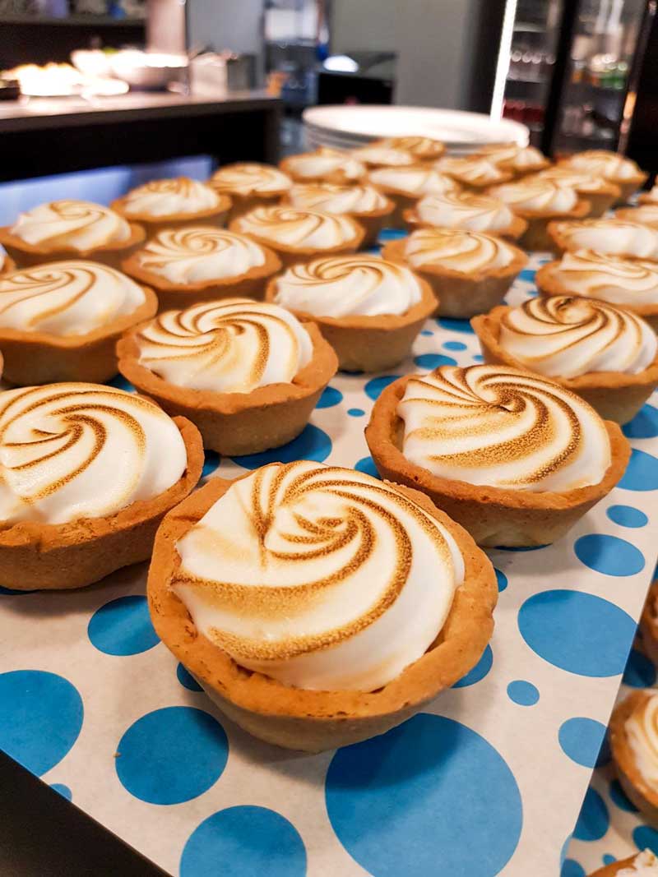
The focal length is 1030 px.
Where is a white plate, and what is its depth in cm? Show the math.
Position in the image: (412, 123)
Opposite edges: (302, 117), (528, 132)
Size in the image = √((528 - 302)² + (132 - 117)²) = 226 px
True size ≈ 26.5 cm
Depth = focal length × true size / size in the image = 1030 × 26.5 / 226 = 120.8 cm
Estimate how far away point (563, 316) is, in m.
0.597
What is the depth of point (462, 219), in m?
0.790
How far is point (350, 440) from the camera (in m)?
0.558
